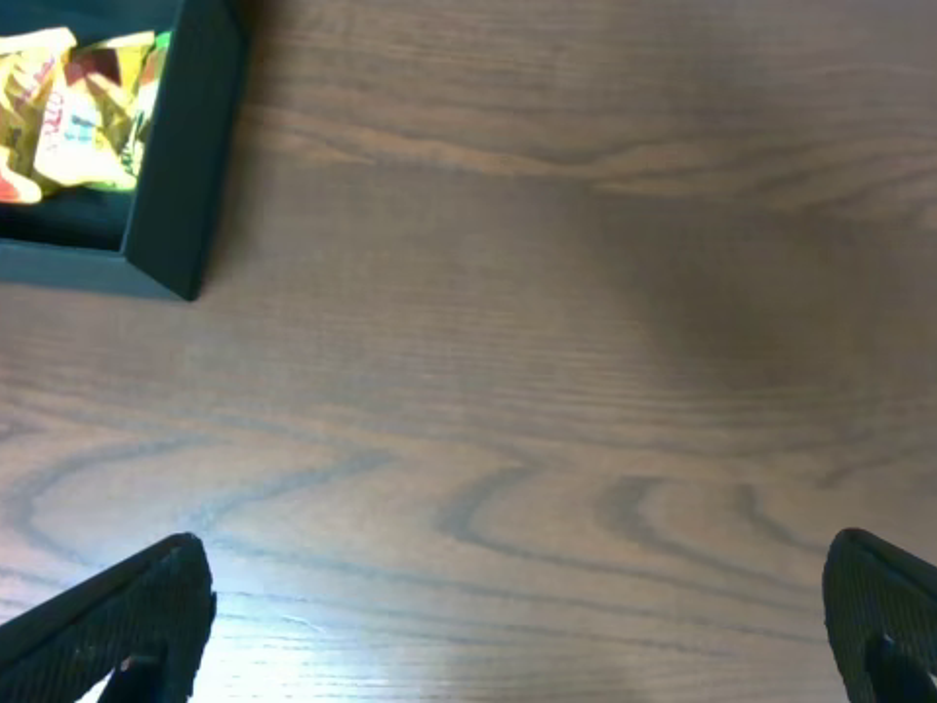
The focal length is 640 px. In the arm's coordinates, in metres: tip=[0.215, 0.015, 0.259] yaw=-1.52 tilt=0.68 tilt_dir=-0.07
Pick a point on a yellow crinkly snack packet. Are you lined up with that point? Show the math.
Yellow crinkly snack packet: pixel (20, 59)
Going straight down, the gripper lands at: (464, 528)
Offset right in the picture ≈ -0.252 m
Offset up in the picture ≈ 0.249 m
Picture right, in the arm's axes = (cos(yaw), sin(yaw)) = (cos(-1.52), sin(-1.52)) = (0.051, -0.999)
Picture up, in the arm's axes = (-sin(yaw), cos(yaw)) = (0.999, 0.051)
Move = offset right × picture right + offset up × picture up = -0.252 × (0.051, -0.999) + 0.249 × (0.999, 0.051) = (0.236, 0.264) m
Goal = tip + move = (0.215, 0.015) + (0.236, 0.264) = (0.451, 0.279) m
Length of the move = √(0.236² + 0.264²) = 0.354 m
Lined up (within 0.02 m)? 0.354 ≥ 0.02, so no
